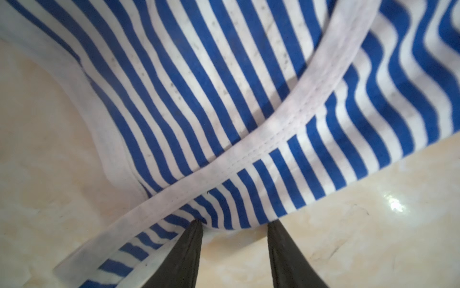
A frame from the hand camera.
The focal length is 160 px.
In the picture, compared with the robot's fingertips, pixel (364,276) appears lower.
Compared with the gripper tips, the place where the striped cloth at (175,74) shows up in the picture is higher.
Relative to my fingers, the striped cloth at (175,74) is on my left.
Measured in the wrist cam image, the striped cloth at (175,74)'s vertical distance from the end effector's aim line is 80 mm up.
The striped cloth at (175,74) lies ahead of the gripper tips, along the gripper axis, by 12 mm.
